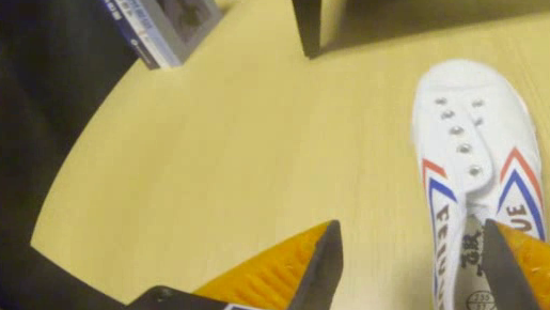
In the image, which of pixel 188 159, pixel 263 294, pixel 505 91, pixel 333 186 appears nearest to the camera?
pixel 263 294

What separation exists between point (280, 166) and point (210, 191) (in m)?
0.080

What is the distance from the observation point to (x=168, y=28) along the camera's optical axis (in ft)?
1.762

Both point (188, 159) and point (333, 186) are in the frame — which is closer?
point (333, 186)

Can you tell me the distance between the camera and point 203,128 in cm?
41.7

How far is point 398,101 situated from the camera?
0.988 feet

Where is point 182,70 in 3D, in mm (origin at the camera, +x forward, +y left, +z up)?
(561, 164, 148)

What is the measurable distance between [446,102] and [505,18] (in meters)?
0.201

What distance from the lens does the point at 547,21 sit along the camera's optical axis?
0.262 m

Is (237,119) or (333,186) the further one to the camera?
(237,119)

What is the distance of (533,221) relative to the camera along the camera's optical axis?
5.82 inches

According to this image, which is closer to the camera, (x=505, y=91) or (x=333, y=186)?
(x=505, y=91)

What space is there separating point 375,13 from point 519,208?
14.01 inches

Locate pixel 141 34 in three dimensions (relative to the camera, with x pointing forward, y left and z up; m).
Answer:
(0.544, 0.249, 0.209)

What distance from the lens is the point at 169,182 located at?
387 millimetres

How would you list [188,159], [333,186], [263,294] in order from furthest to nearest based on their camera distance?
[188,159] → [333,186] → [263,294]

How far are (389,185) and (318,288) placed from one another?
0.159m

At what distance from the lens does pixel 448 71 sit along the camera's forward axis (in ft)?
0.780

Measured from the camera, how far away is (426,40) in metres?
0.333

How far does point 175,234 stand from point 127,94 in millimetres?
378

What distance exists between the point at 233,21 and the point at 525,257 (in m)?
0.612

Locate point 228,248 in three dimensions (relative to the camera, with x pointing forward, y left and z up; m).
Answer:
(0.297, 0.047, -0.092)

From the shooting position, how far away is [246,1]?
24.98 inches
